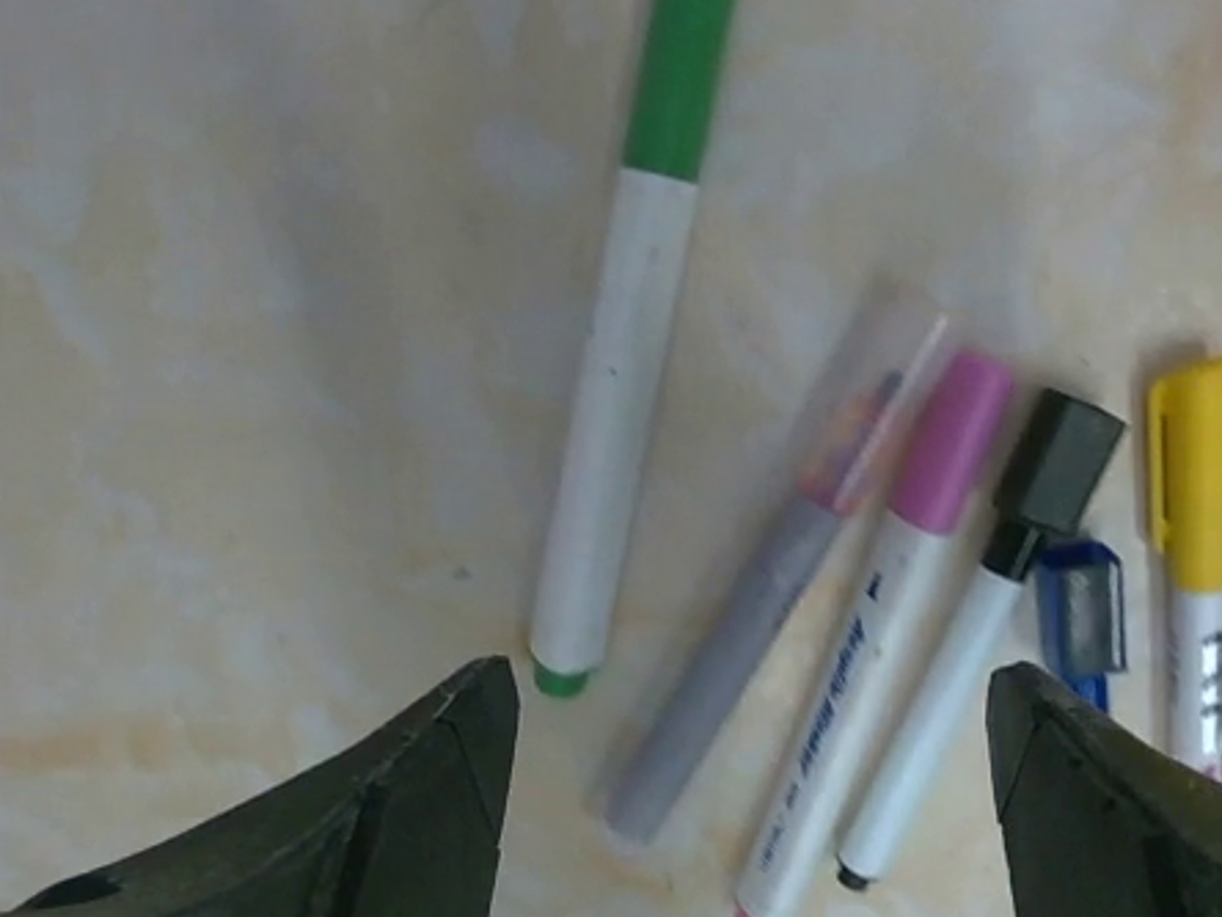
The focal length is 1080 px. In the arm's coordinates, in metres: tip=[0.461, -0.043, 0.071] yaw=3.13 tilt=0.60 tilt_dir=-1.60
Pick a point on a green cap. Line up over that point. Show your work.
Green cap: pixel (692, 1)
Going straight down, the gripper lands at: (758, 598)
Offset right in the image ≈ -0.009 m
Offset up in the image ≈ 0.095 m
Image right, in the arm's axes = (cos(yaw), sin(yaw)) = (cos(3.13), sin(3.13)) = (-1.000, 0.012)
Image up, in the arm's axes = (-sin(yaw), cos(yaw)) = (-0.012, -1.000)
Move = offset right · image right + offset up · image up = -0.009 · (-1.000, 0.012) + 0.095 · (-0.012, -1.000) = (0.008, -0.095) m
New position = tip + move = (0.461, -0.043) + (0.008, -0.095) = (0.469, -0.138) m
Distance to move = √(0.008² + (-0.095)²) = 0.095 m
Already lined up (within 0.02 m)? 0.095 ≥ 0.02, so no
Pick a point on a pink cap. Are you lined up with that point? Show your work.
Pink cap: pixel (953, 430)
Going straight down, the gripper lands at: (758, 598)
Offset right in the image ≈ 0.033 m
Offset up in the image ≈ 0.029 m
Image right, in the arm's axes = (cos(yaw), sin(yaw)) = (cos(3.13), sin(3.13)) = (-1.000, 0.012)
Image up, in the arm's axes = (-sin(yaw), cos(yaw)) = (-0.012, -1.000)
Move = offset right · image right + offset up · image up = 0.033 · (-1.000, 0.012) + 0.029 · (-0.012, -1.000) = (-0.033, -0.029) m
New position = tip + move = (0.461, -0.043) + (-0.033, -0.029) = (0.428, -0.072) m
Distance to move = √((-0.033)² + (-0.029)²) = 0.044 m
Lined up (within 0.02 m)? 0.044 ≥ 0.02, so no
